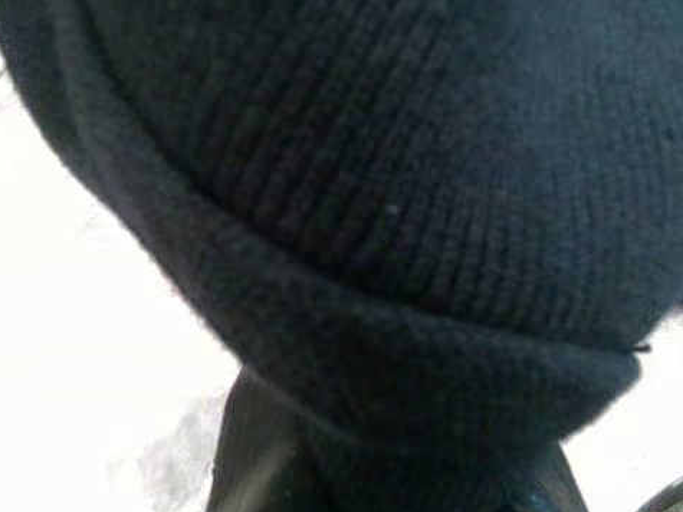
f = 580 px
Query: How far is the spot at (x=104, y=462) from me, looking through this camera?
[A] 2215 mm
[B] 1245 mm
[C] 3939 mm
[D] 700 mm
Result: D
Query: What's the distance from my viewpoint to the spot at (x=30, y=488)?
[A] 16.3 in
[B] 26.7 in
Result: B
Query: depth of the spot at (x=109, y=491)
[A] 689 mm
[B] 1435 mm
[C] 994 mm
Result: A
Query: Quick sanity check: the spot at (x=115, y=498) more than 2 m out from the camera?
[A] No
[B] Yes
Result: A
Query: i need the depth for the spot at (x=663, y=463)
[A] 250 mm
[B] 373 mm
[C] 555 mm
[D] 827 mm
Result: D
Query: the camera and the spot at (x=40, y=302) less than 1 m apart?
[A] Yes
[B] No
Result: A
